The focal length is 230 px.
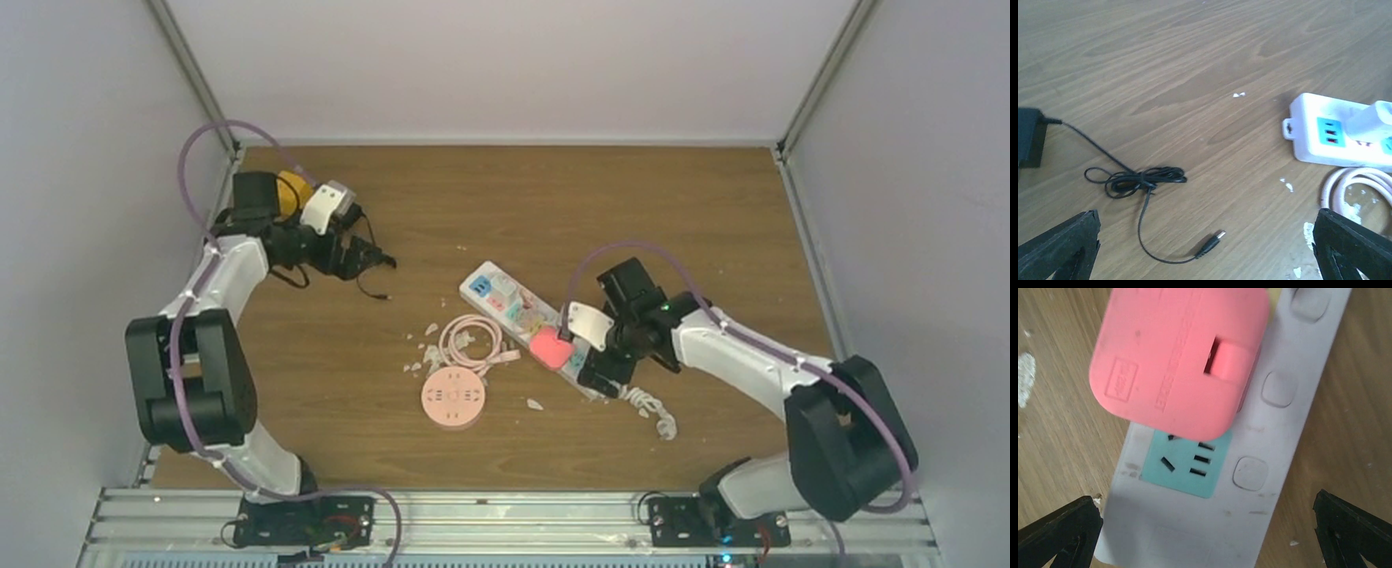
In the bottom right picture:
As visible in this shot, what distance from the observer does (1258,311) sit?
0.273 ft

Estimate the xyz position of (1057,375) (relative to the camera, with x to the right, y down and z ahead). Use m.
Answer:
(-0.081, -0.029, 0.124)

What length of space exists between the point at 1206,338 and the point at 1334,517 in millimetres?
78

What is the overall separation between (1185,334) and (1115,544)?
0.10m

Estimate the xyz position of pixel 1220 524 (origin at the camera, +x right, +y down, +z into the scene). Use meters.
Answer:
(0.007, 0.045, 0.107)

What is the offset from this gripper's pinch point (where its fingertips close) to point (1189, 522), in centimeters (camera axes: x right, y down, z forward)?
(-0.8, 1.0, 1.0)

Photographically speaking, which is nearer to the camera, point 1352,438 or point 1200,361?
point 1200,361

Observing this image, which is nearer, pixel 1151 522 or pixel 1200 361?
pixel 1200 361

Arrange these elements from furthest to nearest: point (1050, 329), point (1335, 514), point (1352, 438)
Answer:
point (1352, 438) → point (1050, 329) → point (1335, 514)

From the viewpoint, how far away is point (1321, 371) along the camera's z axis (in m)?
0.11

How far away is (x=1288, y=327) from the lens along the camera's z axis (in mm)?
103

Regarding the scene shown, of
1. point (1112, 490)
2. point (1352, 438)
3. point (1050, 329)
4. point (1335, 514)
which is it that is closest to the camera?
point (1335, 514)

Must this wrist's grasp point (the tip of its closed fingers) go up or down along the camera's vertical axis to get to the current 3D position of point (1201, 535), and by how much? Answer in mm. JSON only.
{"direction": "down", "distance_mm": 17}

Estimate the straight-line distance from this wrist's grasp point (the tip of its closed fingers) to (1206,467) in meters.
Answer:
0.02

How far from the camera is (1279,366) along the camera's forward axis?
4.09 inches

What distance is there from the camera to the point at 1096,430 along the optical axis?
12.8 cm

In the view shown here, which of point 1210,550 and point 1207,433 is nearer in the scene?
point 1207,433

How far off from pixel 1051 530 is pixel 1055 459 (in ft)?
0.24

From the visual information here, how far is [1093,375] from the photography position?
81mm

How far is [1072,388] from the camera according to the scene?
12.5 centimetres

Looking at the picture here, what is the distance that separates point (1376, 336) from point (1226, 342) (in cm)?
11.5

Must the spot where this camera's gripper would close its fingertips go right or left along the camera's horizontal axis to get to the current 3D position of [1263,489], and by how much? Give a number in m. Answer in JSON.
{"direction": "right", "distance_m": 0.027}

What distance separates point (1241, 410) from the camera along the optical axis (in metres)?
0.10

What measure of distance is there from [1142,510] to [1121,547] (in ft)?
0.07

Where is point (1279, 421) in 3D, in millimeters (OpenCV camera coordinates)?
(34, -4, 107)

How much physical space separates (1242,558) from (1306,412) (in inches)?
3.03

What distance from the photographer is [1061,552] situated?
8.1 centimetres
